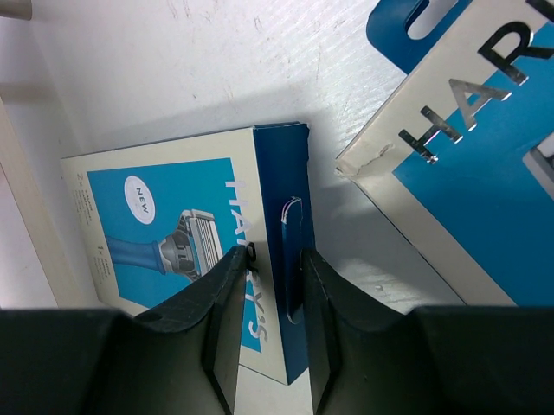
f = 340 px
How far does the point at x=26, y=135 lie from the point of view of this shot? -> 366 mm
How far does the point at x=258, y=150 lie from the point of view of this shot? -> 127 mm
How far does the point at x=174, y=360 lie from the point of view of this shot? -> 51 mm
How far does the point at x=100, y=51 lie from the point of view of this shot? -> 233 mm
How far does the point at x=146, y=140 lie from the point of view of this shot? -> 226 mm
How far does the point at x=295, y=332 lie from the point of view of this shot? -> 149 mm
